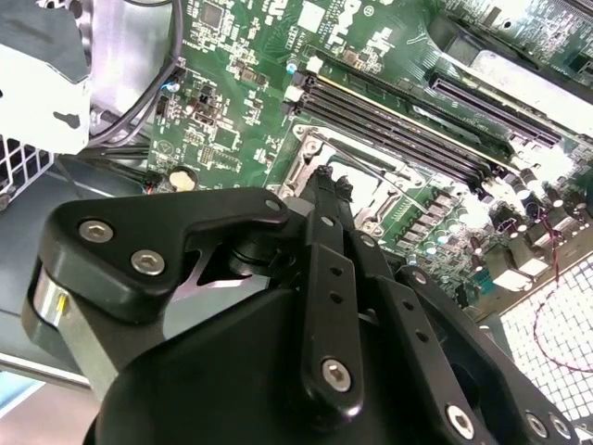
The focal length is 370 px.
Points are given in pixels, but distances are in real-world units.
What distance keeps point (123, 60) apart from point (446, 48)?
0.207 meters

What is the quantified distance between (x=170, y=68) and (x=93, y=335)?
0.616 feet

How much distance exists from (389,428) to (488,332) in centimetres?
28.3

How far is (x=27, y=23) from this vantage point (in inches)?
6.46

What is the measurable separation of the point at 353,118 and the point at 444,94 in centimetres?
5.6

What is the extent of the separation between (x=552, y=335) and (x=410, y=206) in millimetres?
130

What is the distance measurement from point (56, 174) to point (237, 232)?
0.264m

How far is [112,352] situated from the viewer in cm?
6.5

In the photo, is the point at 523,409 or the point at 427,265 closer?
the point at 523,409

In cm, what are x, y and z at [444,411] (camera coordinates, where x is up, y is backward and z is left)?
(-3.3, -6.4, -2.6)

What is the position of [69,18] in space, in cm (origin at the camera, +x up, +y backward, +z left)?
(10.3, -18.5, 11.5)

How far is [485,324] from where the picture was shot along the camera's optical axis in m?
0.313

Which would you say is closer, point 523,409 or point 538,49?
point 523,409

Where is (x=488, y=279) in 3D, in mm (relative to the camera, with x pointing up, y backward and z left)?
(-50, -312, -166)

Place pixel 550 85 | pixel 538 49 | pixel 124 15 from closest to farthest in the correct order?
pixel 550 85 < pixel 538 49 < pixel 124 15

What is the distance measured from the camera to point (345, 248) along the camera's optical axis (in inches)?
4.79

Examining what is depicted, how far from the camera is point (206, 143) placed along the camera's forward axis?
0.267m

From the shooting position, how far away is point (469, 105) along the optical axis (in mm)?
216

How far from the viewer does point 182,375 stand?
0.190 ft

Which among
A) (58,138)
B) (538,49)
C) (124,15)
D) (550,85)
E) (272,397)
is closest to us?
(272,397)

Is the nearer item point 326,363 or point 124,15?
point 326,363

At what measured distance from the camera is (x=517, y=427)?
7.4 cm

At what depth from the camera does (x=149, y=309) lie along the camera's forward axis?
0.070 meters
